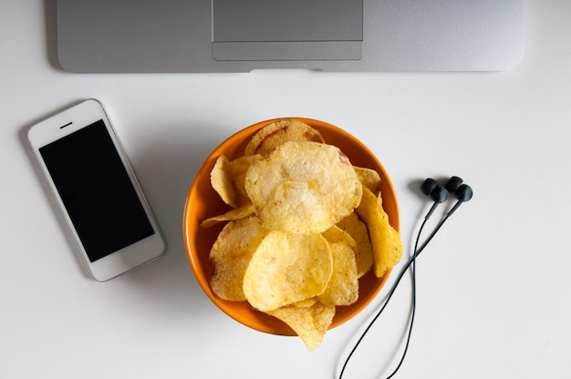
The pile of potato chips — how wide is it in reality?
~0.114 meters.

Not the length, the width: how wide is the orange bowl?
~0.147 meters.

I need the length of the white smartphone at (x=96, y=190).
~0.124 meters.

How wide should I open the fingers to get around the white smartphone at (x=96, y=190)?
~0.058 meters.

So how far away from us is the pile of potato chips in this picture?
~0.566 meters.

